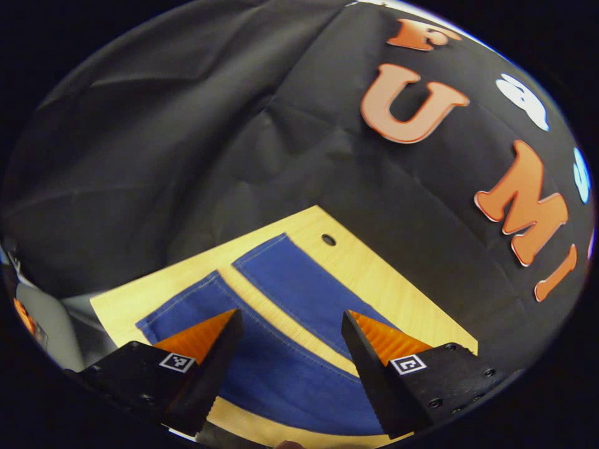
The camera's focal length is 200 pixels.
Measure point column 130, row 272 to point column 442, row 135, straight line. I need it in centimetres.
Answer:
It's about 146.9 centimetres.
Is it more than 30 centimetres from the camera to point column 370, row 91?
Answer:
Yes.
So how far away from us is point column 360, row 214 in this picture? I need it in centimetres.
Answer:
Approximately 73.5 centimetres.
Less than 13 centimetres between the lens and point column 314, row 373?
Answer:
No.
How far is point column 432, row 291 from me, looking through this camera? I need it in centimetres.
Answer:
Depth: 66.0 centimetres.
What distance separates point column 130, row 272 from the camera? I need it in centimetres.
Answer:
Point column 130, row 272 sits about 74.0 centimetres away.
